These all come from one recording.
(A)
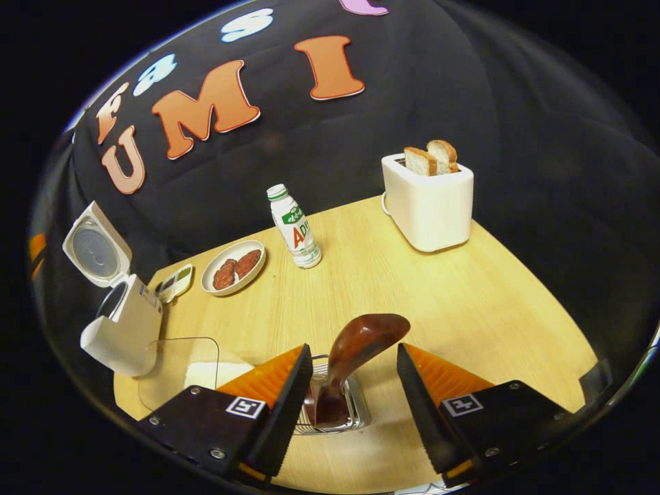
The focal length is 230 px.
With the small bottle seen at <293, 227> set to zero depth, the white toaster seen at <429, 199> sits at -105 mm.
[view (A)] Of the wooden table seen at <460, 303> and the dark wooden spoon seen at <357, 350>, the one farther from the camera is the wooden table.
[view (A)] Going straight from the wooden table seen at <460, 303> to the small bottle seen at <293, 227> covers 327 mm.
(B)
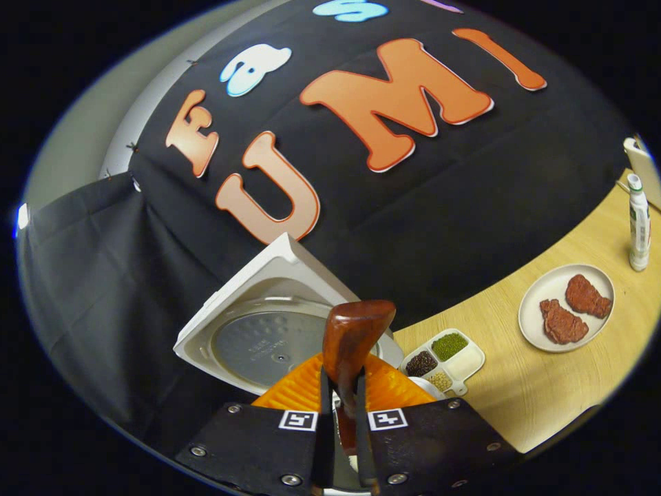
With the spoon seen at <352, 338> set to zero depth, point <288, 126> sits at 380 mm.
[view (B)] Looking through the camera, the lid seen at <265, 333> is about 208 mm away.
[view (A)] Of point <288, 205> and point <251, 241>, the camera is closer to point <288, 205>.
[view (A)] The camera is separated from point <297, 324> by 352 mm.
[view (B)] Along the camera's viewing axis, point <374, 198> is 509 mm out.
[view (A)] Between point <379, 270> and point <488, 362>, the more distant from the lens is point <379, 270>.
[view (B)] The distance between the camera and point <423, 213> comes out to 491 mm.
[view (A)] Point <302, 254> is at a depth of 453 mm.
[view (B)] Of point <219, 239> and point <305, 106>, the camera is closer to point <305, 106>.
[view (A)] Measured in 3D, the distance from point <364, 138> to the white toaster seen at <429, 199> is 416 mm.
